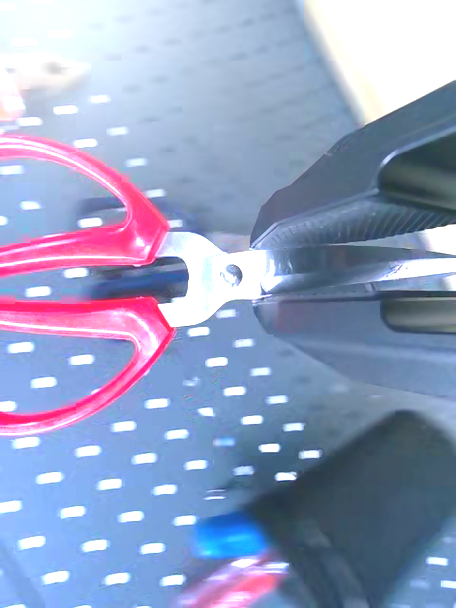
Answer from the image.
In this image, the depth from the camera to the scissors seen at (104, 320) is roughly nine centimetres.
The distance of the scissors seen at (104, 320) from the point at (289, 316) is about five centimetres.
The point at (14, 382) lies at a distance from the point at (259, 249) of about seventeen centimetres.
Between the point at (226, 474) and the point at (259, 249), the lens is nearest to the point at (259, 249).
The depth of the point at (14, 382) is twenty centimetres.
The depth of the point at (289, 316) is eight centimetres.
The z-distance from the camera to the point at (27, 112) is twenty-one centimetres.
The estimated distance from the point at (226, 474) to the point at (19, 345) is fourteen centimetres.
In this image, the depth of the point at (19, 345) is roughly twenty centimetres.
